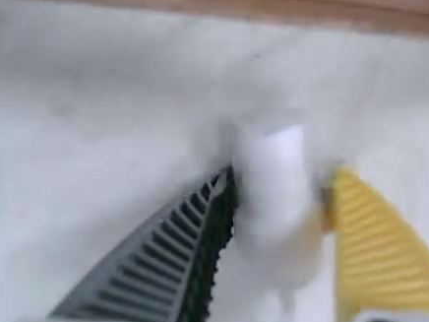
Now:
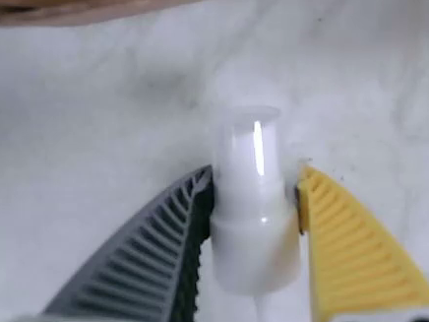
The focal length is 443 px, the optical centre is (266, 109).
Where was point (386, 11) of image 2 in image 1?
[336, 67]
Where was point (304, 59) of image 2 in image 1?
[226, 93]
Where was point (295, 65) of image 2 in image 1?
[213, 96]
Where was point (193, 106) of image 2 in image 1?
[69, 109]
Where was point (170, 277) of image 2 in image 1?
on the gripper
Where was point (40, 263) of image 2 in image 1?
out of view
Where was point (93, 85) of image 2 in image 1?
out of view
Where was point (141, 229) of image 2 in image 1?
on the gripper
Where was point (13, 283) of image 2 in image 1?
out of view
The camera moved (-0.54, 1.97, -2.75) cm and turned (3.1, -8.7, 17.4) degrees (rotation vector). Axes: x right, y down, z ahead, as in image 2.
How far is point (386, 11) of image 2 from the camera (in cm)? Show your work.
In image 1: (336, 67)
Lens distortion: small
With the camera's turn undone = (336, 67) rotated by (-3.1, 8.7, -17.4) degrees = (393, 60)
Shift in y = 60 − 11 = 49 px
Pixels from centre = 60 − 109 = -49 px
Depth = (focal length × move down − pixels from centre × move ahead) / shift = (443 × 1.97 − (-49) × (-2.75)) / 49 = (872.71 − 134.75) / 49 = 737.96 / 49 = 15.1 cm
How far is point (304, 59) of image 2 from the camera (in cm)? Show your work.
In image 1: (226, 93)
Lens distortion: small
With the camera's turn undone = (226, 93) rotated by (-3.1, 8.7, -17.4) degrees = (293, 119)
Shift in y = 119 − 59 = 60 px
Pixels from centre = 119 − 109 = 10 px
Depth = (focal length × move down − pixels from centre × move ahead) / shift = (443 × 1.97 − 10 × (-2.75)) / 60 = (872.71 − (-27.5)) / 60 = 900.21 / 60 = 15.0 cm
